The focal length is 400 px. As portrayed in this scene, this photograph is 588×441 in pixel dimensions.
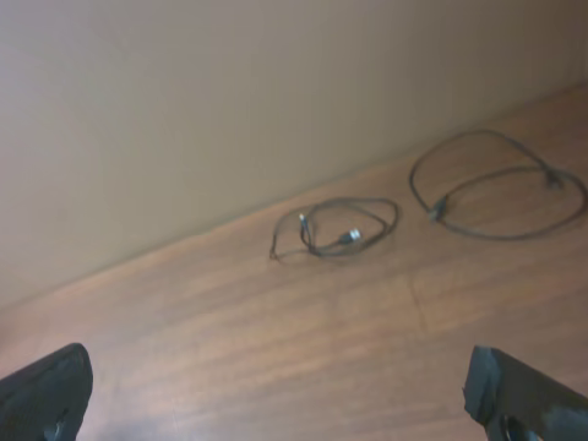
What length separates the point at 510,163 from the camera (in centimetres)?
61.2

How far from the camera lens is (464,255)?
1.682 feet

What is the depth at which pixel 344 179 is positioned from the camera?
2.492 feet

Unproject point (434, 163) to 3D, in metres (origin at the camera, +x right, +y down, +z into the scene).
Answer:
(0.241, -0.098, 0.687)

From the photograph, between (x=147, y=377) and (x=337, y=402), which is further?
(x=147, y=377)

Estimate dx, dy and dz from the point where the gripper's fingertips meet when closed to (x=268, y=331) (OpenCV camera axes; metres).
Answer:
(-0.032, 0.117, 0.447)

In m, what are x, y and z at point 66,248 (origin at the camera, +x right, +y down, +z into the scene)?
(-0.475, 0.058, 0.816)

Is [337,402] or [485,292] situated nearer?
[337,402]

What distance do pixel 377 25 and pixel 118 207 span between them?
1.884 ft

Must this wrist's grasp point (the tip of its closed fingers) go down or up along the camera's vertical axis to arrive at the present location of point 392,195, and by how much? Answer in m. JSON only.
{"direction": "up", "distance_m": 0.076}

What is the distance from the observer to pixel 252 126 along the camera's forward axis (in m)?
0.702

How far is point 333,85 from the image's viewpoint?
2.212 feet

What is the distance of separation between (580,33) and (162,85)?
2.279 feet

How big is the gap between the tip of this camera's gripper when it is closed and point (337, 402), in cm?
37.3

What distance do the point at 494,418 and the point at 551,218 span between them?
0.505 metres

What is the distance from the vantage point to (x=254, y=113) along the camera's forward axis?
0.689 m

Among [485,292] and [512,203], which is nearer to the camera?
[485,292]

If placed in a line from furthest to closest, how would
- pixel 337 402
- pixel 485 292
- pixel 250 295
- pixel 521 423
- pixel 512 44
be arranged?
pixel 512 44 → pixel 250 295 → pixel 485 292 → pixel 337 402 → pixel 521 423

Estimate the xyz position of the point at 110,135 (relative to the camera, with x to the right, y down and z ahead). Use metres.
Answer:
(-0.321, -0.150, 0.687)

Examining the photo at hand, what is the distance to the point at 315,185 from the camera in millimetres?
779

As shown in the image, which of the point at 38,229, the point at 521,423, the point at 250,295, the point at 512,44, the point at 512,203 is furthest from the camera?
the point at 38,229

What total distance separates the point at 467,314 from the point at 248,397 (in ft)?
0.896

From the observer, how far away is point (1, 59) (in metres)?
0.601

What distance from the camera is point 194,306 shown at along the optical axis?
0.642 metres

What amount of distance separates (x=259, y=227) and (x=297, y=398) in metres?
0.359

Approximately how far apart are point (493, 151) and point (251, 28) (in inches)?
17.06

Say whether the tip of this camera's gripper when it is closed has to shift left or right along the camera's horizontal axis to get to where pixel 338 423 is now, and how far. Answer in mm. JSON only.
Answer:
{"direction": "right", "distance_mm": 48}
